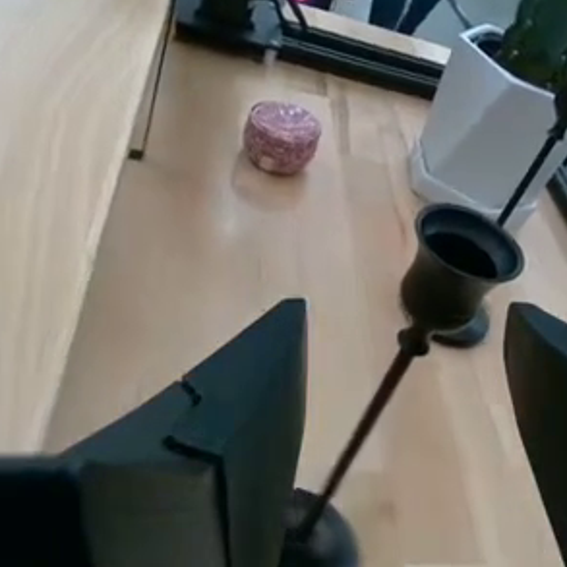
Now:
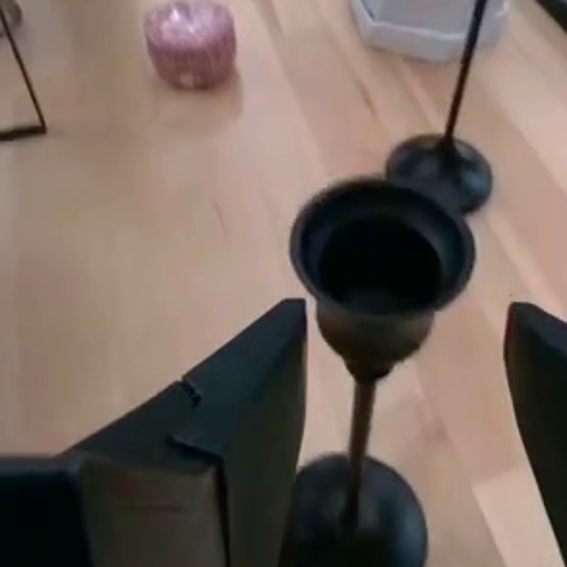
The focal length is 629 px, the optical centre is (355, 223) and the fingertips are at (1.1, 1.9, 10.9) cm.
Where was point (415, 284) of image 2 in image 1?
[479, 271]
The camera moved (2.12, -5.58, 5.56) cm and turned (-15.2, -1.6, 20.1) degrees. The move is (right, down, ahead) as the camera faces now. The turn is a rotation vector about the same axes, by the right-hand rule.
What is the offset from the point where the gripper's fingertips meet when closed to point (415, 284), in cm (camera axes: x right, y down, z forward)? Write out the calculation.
Match in image 1: (479, 271)
Lens distortion: small
With the camera's turn undone = (479, 271) rotated by (15.2, 1.6, -20.1) degrees = (480, 55)
Shift in y = 55 − 284 = -229 px
Pixels from centre = 55 − 223 = -168 px
Depth = (focal length × move down − pixels from centre × move ahead) ÷ shift = (629 × (-5.58) − (-168) × 5.56) ÷ (-229) = (-3509.82 − (-934.08)) ÷ (-229) = -2575.74 ÷ (-229) = 11.2 cm
Right of the camera = (x − centre x) × depth ÷ focal length = (415 − 355) × 11.2 ÷ 629 = 1.1 cm
Down from the camera = (y − centre y) × depth ÷ focal length = (284 − 223) × 11.2 ÷ 629 = 1.1 cm
Offset = (right, down, depth) − fingertips = (1.1, 1.1, 11.2) − (1.1, 1.9, 10.9) = (0.0, -0.8, 0.3) cm
Between the fingers? maybe
